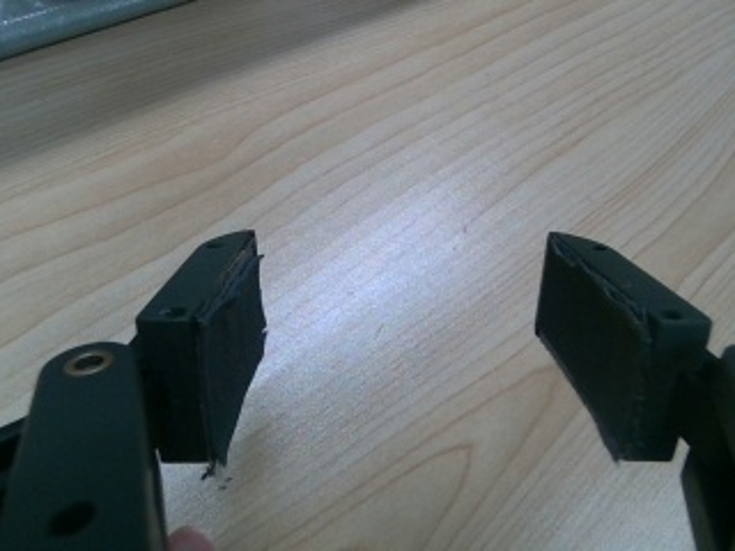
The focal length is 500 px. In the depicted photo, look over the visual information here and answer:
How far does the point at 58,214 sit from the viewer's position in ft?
0.496

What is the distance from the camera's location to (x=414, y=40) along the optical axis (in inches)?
8.62

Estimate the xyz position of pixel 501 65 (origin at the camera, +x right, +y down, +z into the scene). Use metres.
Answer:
(0.060, -0.094, 0.222)

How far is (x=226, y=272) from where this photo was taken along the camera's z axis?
8.8 cm

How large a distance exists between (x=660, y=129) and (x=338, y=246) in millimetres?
161

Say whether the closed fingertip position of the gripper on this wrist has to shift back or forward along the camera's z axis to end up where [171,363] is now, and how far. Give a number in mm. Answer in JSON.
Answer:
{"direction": "back", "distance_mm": 33}

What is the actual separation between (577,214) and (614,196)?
0.021 meters

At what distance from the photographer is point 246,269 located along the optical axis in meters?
0.096

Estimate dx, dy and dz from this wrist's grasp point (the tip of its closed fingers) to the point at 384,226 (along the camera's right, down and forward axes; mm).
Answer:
(1, -12, 62)

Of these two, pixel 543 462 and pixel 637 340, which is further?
pixel 543 462

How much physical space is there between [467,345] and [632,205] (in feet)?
0.320

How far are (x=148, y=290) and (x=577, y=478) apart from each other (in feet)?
0.442

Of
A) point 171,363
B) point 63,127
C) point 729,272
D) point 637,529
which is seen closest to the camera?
point 171,363

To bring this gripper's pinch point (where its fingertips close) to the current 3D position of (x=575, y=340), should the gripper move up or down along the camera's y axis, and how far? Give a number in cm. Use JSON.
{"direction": "down", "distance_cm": 1.7}

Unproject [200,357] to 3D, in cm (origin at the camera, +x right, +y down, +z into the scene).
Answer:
(-2.5, 1.2, 7.4)

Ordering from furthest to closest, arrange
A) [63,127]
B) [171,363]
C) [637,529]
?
1. [63,127]
2. [637,529]
3. [171,363]

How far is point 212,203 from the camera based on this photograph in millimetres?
162

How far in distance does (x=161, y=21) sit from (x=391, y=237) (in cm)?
12.9

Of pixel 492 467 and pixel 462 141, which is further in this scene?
pixel 462 141

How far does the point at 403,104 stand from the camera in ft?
0.653

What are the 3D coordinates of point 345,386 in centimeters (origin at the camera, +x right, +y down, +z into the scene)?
(-0.6, 3.2, 14.2)

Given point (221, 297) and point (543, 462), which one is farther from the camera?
point (543, 462)

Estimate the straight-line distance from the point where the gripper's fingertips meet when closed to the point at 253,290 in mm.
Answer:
30

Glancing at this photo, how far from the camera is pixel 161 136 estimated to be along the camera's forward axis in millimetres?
171

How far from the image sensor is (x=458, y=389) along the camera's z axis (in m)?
0.147

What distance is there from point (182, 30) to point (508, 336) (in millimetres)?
170

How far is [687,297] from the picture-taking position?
0.584 feet
